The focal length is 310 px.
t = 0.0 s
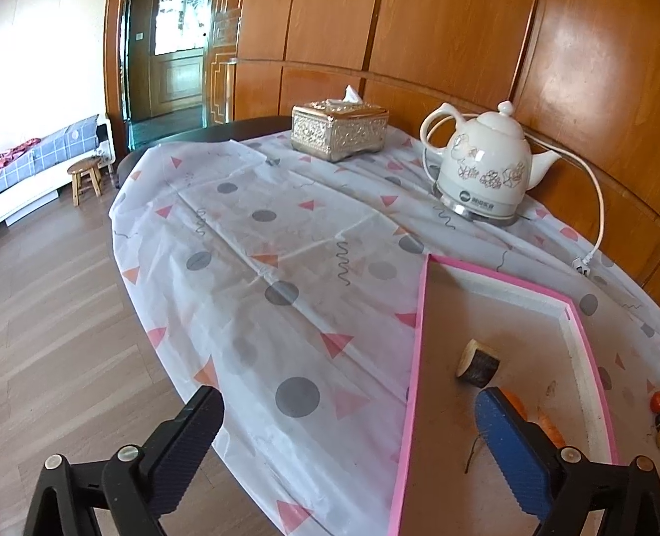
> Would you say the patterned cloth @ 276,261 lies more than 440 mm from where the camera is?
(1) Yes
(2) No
(2) No
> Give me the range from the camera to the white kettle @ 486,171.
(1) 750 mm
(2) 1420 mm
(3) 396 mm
(3) 396 mm
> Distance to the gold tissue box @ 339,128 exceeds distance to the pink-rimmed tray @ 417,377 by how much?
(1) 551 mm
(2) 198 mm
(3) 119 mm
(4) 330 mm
(4) 330 mm
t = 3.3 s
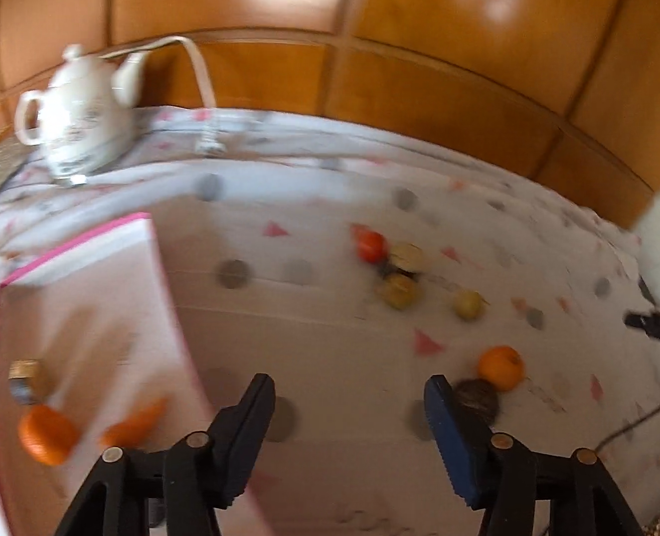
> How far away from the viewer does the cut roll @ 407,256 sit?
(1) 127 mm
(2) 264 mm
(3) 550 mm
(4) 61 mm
(2) 264 mm
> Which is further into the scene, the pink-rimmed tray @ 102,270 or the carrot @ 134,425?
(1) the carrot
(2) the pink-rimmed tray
(2) the pink-rimmed tray
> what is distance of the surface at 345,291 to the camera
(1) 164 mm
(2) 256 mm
(2) 256 mm
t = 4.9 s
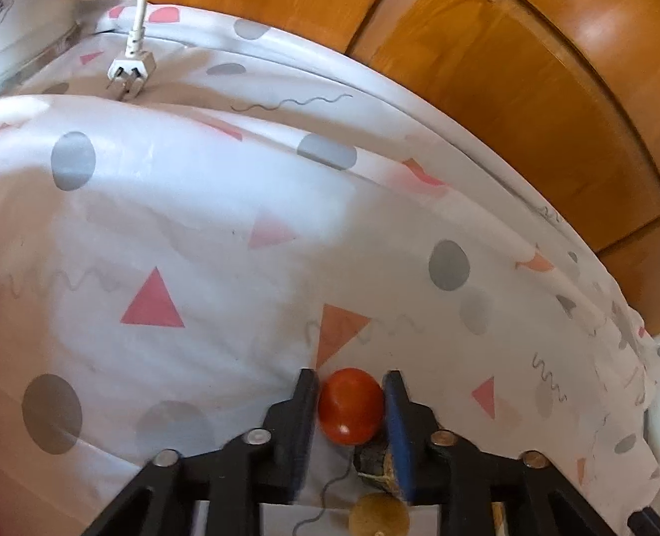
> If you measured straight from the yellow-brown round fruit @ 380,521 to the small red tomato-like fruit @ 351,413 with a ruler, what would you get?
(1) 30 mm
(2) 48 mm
(2) 48 mm
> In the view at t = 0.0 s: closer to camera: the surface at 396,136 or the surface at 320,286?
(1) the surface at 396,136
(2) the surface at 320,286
(2) the surface at 320,286
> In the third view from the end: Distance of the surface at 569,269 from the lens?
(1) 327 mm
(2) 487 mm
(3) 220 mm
(1) 327 mm
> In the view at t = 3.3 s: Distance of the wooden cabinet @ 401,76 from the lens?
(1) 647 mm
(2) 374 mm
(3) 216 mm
(2) 374 mm
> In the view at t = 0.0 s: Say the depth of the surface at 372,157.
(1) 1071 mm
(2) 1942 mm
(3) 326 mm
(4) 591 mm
(4) 591 mm
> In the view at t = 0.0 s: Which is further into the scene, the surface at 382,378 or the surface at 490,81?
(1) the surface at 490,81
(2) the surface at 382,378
(1) the surface at 490,81
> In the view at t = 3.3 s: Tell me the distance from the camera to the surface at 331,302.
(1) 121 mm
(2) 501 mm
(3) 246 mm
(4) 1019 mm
(3) 246 mm
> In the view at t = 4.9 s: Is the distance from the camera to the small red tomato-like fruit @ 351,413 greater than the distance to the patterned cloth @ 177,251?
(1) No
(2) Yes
(1) No
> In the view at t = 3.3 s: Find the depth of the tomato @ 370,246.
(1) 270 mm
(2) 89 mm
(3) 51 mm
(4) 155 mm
(1) 270 mm
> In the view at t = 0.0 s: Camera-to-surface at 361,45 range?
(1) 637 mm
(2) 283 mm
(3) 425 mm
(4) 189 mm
(1) 637 mm
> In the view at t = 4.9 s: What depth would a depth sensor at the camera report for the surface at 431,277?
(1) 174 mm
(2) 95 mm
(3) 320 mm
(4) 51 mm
(1) 174 mm
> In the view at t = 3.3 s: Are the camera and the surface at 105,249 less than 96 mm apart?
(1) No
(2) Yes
(1) No
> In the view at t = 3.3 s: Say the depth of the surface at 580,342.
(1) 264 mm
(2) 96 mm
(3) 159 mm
(1) 264 mm
